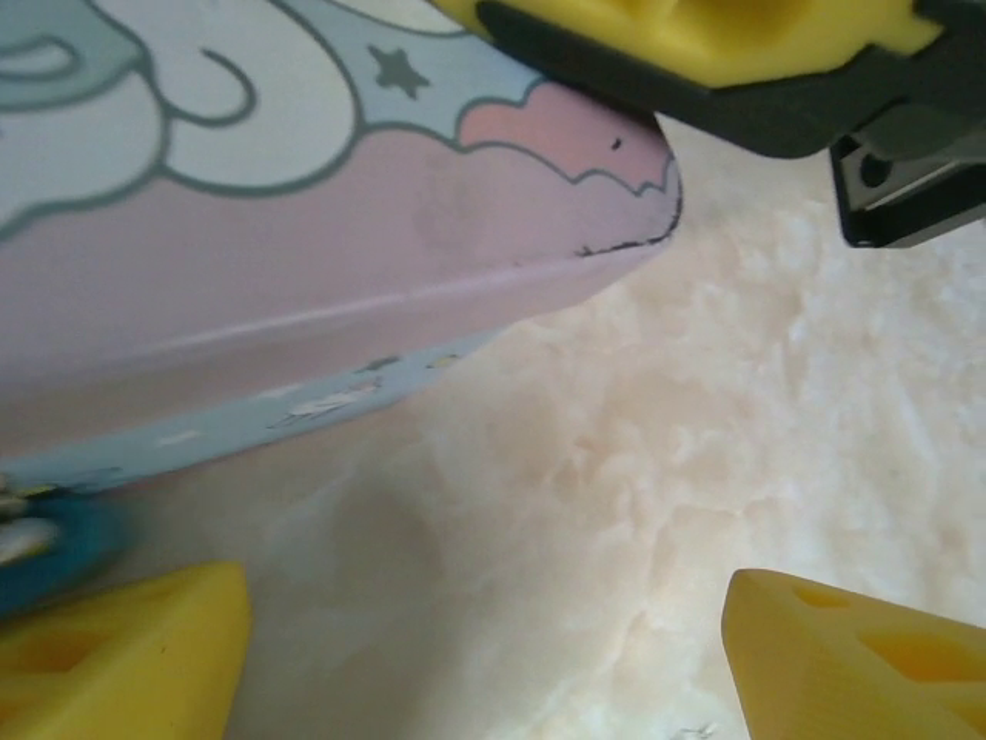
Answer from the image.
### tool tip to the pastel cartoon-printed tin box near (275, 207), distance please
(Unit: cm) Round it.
7 cm.

